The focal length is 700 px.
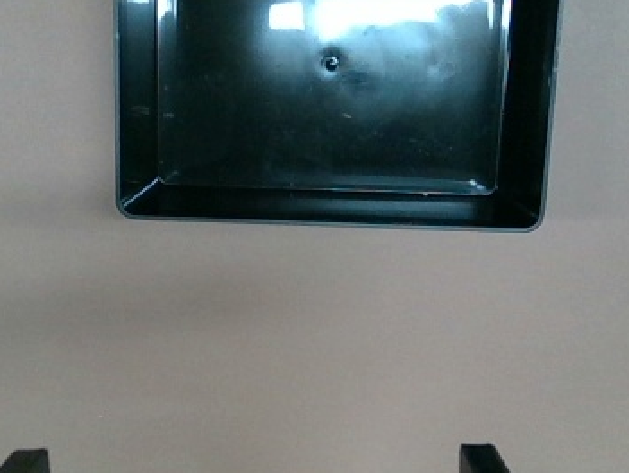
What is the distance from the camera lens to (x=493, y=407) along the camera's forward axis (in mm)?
657

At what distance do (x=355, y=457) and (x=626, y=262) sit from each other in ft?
1.009

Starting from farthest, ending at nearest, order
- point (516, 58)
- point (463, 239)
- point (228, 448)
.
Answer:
1. point (228, 448)
2. point (463, 239)
3. point (516, 58)

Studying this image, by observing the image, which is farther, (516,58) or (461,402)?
(461,402)

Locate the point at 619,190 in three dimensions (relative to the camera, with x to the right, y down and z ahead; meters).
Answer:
(0.269, -0.041, 0.614)

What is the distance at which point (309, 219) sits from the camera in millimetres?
538

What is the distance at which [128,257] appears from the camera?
62.8 centimetres

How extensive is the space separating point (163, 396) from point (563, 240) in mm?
394

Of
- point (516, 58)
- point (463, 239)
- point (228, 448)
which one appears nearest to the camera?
point (516, 58)

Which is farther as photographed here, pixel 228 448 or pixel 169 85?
pixel 228 448

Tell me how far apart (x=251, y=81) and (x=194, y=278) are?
0.606ft

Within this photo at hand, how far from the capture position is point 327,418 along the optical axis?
2.165 ft

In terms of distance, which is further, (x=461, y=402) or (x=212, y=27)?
(x=461, y=402)

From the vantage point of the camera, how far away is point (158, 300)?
0.636 m

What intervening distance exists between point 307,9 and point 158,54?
13.3 cm

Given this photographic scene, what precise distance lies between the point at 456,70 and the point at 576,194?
6.05 inches

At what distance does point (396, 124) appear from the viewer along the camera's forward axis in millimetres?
602

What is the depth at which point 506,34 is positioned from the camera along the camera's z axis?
583 mm

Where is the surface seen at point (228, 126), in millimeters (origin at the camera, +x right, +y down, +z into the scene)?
(-75, -96, 602)

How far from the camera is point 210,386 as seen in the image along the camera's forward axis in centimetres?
65.3

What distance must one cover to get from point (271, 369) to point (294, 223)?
0.595ft

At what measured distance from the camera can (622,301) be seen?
2.083 feet

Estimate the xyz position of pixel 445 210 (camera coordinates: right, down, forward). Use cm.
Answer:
(10.8, -2.2, 57.5)
